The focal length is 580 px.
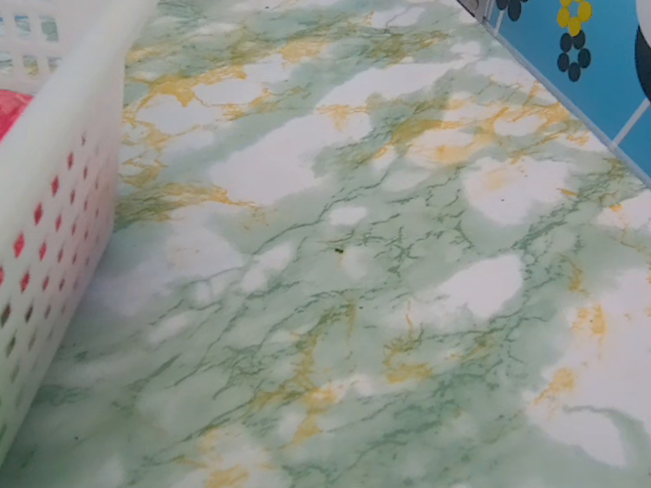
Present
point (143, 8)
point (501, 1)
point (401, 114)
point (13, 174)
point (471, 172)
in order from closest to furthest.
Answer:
point (13, 174)
point (143, 8)
point (471, 172)
point (401, 114)
point (501, 1)

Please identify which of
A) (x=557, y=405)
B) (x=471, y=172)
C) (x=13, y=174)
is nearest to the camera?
(x=13, y=174)

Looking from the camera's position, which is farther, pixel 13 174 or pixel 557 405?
pixel 557 405

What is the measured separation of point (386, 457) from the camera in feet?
0.619

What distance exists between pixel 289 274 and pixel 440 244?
0.067 metres

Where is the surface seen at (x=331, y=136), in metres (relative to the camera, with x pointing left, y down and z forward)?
(-0.004, -0.052, 0.297)

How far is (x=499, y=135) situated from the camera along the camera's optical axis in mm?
301

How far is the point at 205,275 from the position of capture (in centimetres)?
23.4

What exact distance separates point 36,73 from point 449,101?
206 millimetres

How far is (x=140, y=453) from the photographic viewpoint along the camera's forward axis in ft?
0.610

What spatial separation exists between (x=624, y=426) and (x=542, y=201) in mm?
104

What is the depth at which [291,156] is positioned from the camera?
0.285 m

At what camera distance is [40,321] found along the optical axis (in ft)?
0.564

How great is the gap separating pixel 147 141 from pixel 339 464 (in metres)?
0.179

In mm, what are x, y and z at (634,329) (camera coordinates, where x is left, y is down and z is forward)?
(-118, 31, 224)

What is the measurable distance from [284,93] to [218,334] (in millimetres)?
153

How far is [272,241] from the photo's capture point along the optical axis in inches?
9.77

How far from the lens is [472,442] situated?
0.634 ft

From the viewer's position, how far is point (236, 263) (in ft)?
0.783

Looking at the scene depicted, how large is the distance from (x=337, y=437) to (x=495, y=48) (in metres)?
0.261

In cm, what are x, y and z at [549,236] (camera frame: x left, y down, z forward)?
(-9.9, -0.3, 25.5)

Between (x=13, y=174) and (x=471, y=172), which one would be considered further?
(x=471, y=172)

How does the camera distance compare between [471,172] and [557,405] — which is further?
[471,172]
